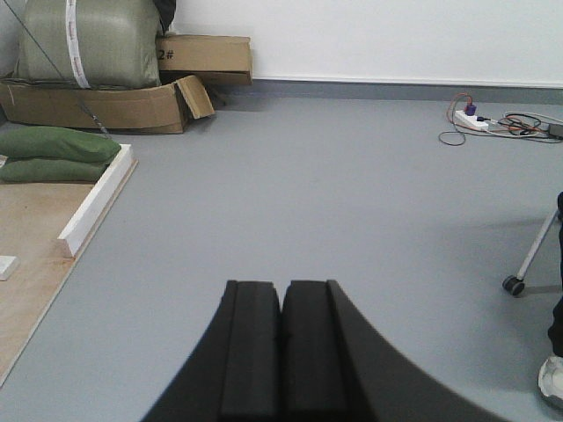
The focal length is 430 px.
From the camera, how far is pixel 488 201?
1790mm

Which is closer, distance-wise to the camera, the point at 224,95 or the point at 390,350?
the point at 390,350

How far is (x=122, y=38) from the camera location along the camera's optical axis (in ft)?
6.620

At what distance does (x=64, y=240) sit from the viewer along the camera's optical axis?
1.407 metres

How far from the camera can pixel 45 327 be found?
1.226 meters

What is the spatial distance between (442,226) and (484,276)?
26.7 cm

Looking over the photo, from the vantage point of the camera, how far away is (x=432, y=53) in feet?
8.249

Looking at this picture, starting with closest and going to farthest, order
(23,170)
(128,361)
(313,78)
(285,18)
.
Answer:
(128,361) < (23,170) < (285,18) < (313,78)

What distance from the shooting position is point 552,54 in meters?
2.488

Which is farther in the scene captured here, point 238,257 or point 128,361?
point 238,257

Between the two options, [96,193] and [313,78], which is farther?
[313,78]

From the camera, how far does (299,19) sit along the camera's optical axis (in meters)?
2.437

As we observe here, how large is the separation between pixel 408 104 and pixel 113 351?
2127 millimetres

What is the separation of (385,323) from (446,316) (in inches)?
7.30

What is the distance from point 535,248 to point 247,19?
6.135 ft

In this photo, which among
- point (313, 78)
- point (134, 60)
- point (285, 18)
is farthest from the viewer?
point (313, 78)

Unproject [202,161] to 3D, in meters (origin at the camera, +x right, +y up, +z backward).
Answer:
(-0.357, 0.166, -2.021)

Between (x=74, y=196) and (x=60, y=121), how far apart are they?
0.691 m

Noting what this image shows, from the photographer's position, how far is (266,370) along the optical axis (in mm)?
95

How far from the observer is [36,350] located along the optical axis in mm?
1166

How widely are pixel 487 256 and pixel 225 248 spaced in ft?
2.960

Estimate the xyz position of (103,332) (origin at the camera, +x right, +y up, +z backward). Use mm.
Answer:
(-487, -374, -1216)

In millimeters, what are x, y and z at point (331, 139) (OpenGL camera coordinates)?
(262, 297, -2238)
